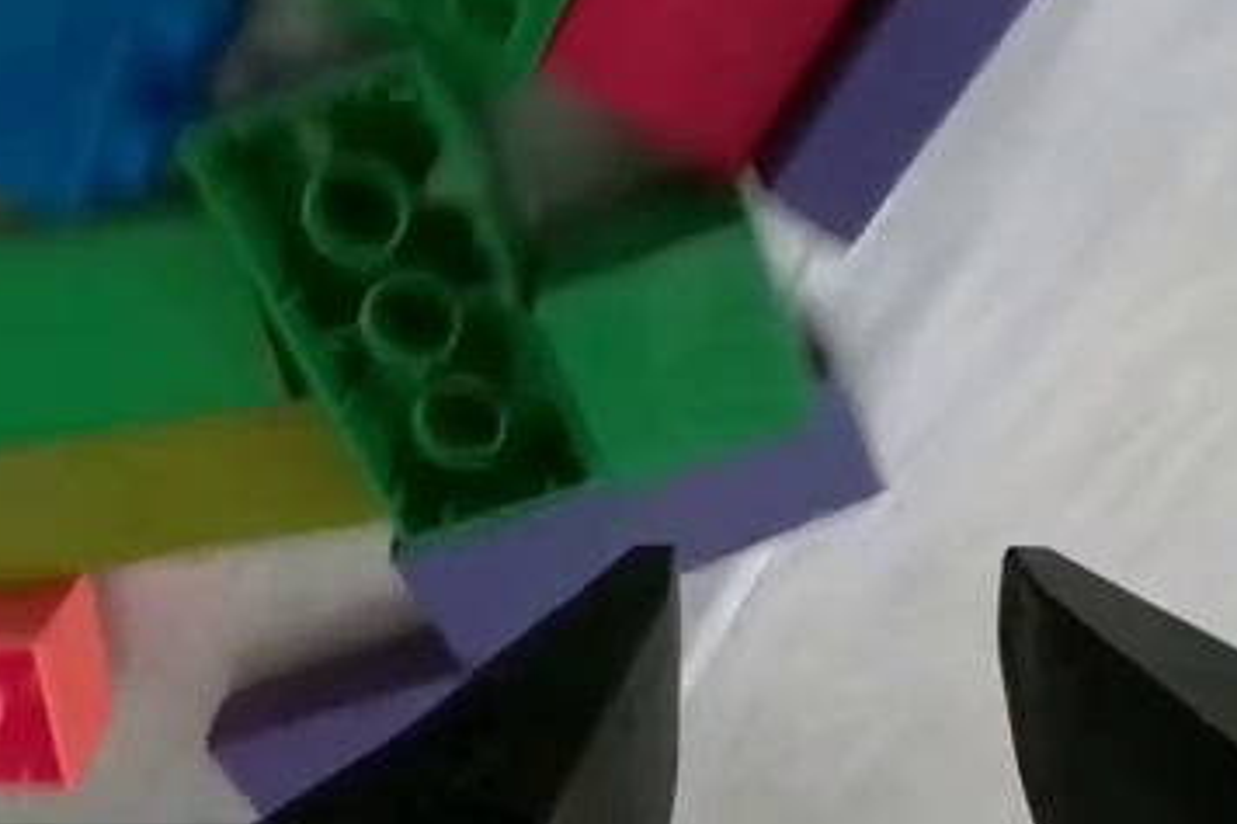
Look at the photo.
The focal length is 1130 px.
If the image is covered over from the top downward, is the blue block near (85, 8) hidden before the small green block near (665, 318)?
yes

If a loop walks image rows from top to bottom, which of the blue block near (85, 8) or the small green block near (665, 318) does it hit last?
the small green block

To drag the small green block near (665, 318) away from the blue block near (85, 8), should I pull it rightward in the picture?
yes

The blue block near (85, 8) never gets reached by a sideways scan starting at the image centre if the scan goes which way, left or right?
right

